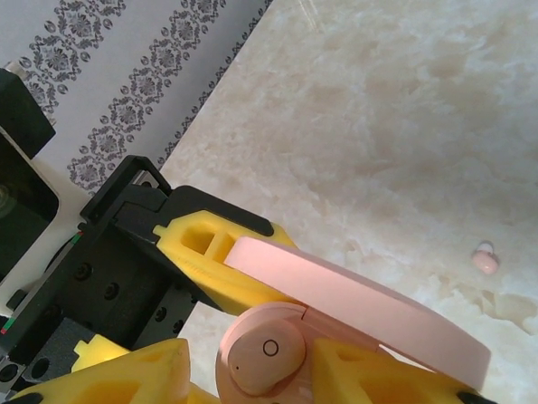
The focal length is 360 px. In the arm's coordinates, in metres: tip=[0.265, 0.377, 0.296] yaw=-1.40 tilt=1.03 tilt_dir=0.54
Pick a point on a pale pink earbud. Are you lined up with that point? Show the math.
Pale pink earbud: at (267, 358)
Spot straight below the gripper: (255, 356)
Error right in the picture ≈ 0.003 m
Error up in the picture ≈ -0.001 m
Picture right, in the arm's axes = (cos(yaw), sin(yaw)) = (cos(-1.40), sin(-1.40)) = (0.170, -0.985)
Picture up, in the arm's axes = (-sin(yaw), cos(yaw)) = (0.985, 0.170)
Move = error right × picture right + error up × picture up = 0.003 × (0.170, -0.985) + (-0.001) × (0.985, 0.170) = (0.000, -0.003) m
Target = tip + move = (0.265, 0.377) + (0.000, -0.003) = (0.265, 0.374) m
Length of the move = √(0.000² + (-0.003)²) = 0.003 m
Lined up (within 0.02 m)? 0.003 < 0.02, so yes
